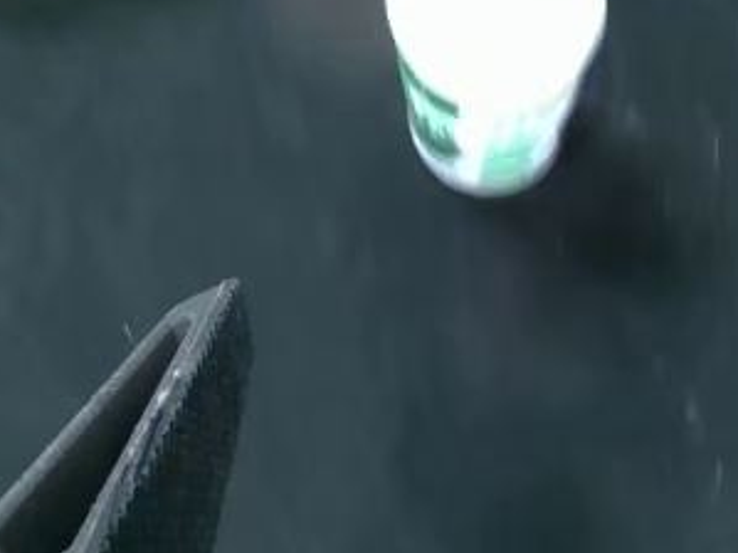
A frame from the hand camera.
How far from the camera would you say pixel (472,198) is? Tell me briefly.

Close to 10.7 inches.

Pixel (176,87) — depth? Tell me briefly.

11.6 inches or so.

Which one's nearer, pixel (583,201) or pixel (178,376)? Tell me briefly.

That's pixel (178,376).

